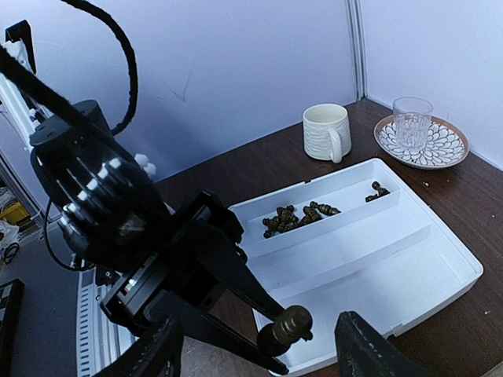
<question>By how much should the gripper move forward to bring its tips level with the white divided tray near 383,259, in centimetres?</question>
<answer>19.6 cm</answer>
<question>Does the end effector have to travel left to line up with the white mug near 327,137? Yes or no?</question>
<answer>No</answer>
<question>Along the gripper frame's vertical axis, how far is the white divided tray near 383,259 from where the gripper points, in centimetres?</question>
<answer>Down by 13.5 cm</answer>
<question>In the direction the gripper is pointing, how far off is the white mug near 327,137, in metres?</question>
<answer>0.424 m</answer>
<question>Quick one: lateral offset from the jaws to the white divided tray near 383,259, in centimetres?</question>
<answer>Right by 17.1 cm</answer>
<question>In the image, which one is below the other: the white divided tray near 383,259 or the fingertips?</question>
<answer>The fingertips</answer>
